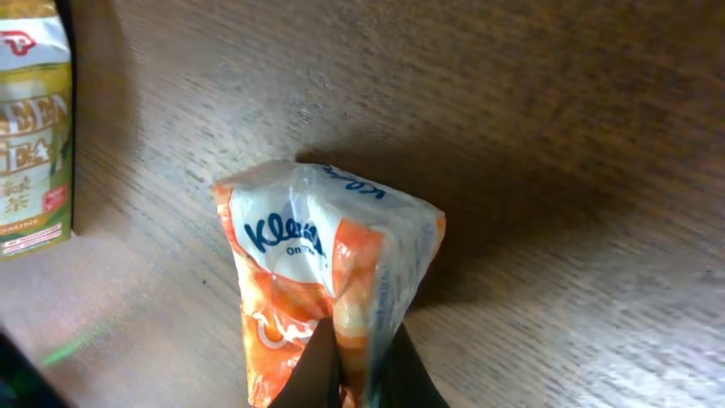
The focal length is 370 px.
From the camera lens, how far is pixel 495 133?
0.252ft

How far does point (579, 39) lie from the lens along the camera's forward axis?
0.064 m

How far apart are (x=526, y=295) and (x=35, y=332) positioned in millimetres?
434

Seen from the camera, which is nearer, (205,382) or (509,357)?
(509,357)

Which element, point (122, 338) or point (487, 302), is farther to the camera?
point (122, 338)

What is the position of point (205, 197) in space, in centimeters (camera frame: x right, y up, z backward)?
(-5.7, 0.2, -13.6)

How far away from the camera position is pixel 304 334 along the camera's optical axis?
94 mm

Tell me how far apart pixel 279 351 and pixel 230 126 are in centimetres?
7.0

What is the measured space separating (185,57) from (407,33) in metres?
0.077

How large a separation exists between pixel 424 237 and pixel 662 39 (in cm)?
5.3

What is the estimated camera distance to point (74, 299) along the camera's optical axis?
0.828 ft

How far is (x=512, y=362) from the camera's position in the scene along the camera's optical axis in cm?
9.3

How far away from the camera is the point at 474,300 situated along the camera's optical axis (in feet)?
0.304

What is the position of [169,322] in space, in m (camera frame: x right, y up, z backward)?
(-0.097, -0.061, -0.187)

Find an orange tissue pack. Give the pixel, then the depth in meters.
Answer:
(329, 245), 0.077 meters

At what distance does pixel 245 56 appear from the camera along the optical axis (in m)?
0.105

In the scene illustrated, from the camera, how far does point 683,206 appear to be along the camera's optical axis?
0.213 ft

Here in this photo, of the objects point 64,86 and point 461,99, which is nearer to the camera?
point 461,99
